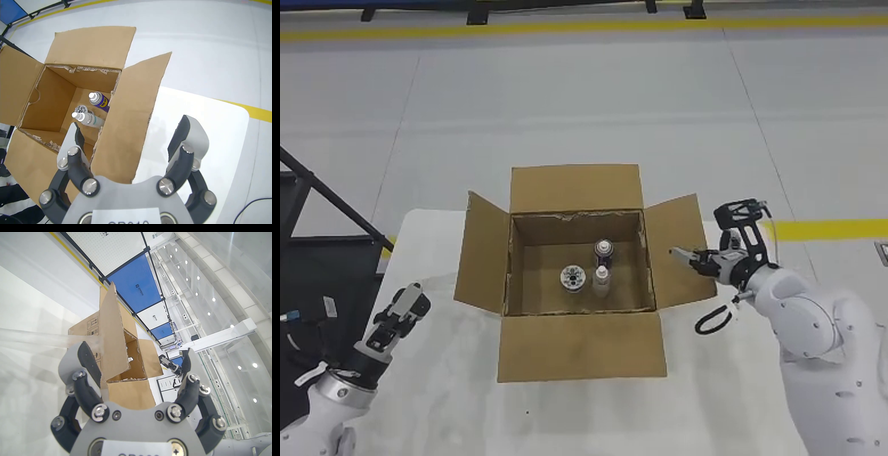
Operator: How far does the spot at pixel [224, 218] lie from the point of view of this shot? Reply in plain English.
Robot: The spot at pixel [224, 218] sits about 61.7 centimeters away.
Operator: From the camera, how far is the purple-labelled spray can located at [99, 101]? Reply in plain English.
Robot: Looks like 30.7 centimeters.
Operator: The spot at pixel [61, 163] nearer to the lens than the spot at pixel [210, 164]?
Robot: Yes.
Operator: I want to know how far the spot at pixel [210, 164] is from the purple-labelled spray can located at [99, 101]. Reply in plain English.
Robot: My estimate is 36.5 centimeters.
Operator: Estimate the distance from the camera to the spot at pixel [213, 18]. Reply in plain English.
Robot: About 101.5 centimeters from the camera.
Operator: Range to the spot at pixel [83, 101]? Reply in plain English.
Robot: That's 43.4 centimeters.
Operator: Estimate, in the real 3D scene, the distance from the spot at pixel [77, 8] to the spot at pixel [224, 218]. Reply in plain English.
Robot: Roughly 337.1 centimeters in a straight line.
